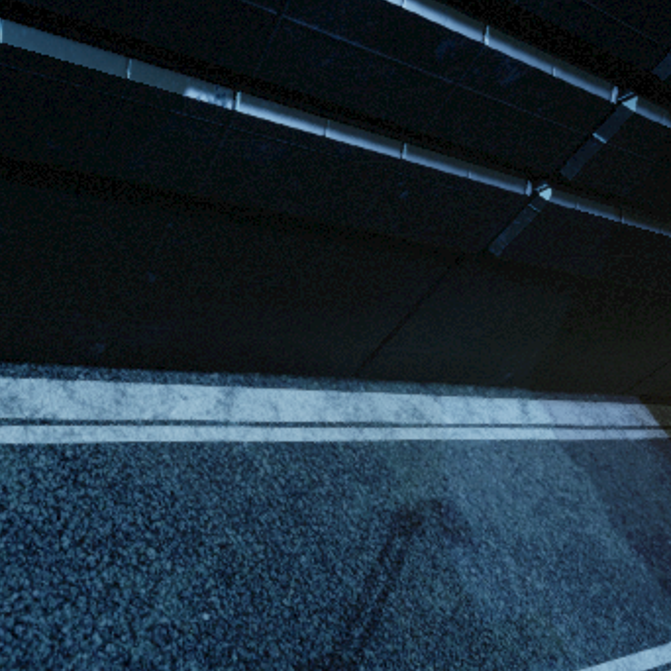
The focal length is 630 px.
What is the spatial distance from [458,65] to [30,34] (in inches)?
111

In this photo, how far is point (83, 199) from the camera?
4442 millimetres

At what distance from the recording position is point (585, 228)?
689 centimetres

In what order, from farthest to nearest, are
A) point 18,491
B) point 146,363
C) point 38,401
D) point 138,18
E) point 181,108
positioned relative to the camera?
point 146,363 → point 38,401 → point 18,491 → point 181,108 → point 138,18

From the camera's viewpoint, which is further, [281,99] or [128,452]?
[128,452]

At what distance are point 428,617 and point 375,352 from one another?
3.01 m

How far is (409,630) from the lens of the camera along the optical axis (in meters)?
5.93

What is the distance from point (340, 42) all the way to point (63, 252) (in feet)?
8.25

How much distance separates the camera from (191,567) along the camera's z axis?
5.09 metres

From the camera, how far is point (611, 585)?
26.5 ft

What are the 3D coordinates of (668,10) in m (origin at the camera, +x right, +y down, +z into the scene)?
(2.26, -2.26, 5.09)

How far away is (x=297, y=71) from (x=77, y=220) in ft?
6.27

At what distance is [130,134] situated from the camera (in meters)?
3.99

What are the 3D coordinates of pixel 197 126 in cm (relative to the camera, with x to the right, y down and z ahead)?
(-94, -138, 416)

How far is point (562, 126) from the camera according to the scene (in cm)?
558

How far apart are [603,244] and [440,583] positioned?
392cm

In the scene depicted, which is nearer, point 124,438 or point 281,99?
point 281,99

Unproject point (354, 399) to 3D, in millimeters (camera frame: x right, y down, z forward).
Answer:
(167, 803, 7817)

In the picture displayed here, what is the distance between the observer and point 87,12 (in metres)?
3.35

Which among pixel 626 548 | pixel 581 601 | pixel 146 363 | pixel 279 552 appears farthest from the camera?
pixel 626 548

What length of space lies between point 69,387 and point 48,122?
8.99 ft

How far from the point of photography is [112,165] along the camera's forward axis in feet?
13.5

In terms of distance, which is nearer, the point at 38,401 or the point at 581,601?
the point at 38,401
